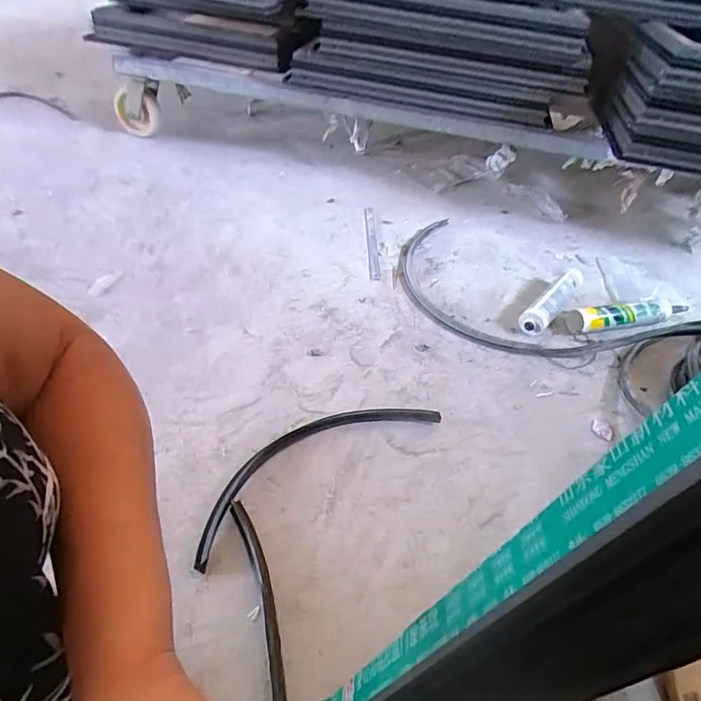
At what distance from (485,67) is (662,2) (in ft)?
1.587

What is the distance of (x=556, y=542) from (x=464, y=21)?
131.3 centimetres

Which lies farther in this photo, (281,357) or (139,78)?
(139,78)

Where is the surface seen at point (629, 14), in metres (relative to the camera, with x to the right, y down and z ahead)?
(0.704, -0.851, 1.264)

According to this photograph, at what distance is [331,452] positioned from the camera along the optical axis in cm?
70.8

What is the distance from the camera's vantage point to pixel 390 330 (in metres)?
0.938

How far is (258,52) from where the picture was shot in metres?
1.498

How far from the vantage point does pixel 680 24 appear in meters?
1.301

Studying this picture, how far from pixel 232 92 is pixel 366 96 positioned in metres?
0.468

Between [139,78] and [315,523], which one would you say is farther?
[139,78]

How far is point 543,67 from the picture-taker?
111.8 centimetres

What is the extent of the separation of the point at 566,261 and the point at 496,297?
0.909 ft

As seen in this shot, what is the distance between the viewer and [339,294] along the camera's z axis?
100.8 centimetres

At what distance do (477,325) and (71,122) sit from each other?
152.9 cm

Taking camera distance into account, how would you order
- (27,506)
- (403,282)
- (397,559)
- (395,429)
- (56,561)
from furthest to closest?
(403,282)
(395,429)
(397,559)
(56,561)
(27,506)

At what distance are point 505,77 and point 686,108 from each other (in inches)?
15.30

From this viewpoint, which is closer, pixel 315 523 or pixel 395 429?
pixel 315 523

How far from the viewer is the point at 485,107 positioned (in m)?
1.236

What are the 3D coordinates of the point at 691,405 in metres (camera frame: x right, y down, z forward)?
(0.117, 0.019, 0.172)

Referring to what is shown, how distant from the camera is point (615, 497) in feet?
0.635

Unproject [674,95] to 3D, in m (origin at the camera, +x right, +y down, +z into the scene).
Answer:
(0.649, -0.512, 1.003)

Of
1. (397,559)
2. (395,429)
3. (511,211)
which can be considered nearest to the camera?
(397,559)

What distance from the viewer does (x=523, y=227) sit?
134.6 centimetres
